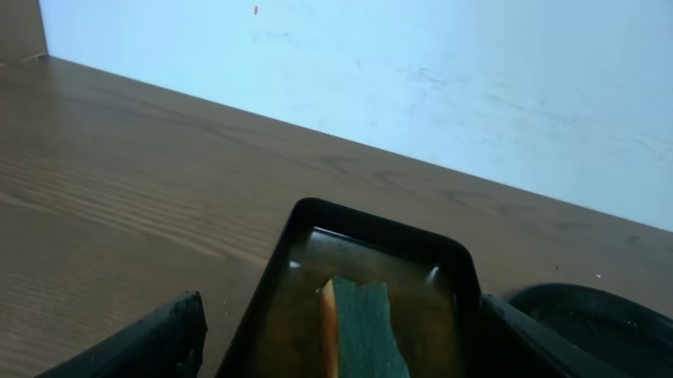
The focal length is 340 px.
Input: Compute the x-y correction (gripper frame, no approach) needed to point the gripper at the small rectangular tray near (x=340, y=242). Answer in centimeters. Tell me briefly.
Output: It's 0.1cm right and 14.2cm down.
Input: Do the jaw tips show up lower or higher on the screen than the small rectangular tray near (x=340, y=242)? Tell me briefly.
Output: In the photo, the jaw tips appear lower than the small rectangular tray near (x=340, y=242).
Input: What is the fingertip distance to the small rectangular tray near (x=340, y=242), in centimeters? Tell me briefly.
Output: Estimated at 27.6cm.
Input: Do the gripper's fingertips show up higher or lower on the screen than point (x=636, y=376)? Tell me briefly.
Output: In the picture, the gripper's fingertips appear higher than point (x=636, y=376).
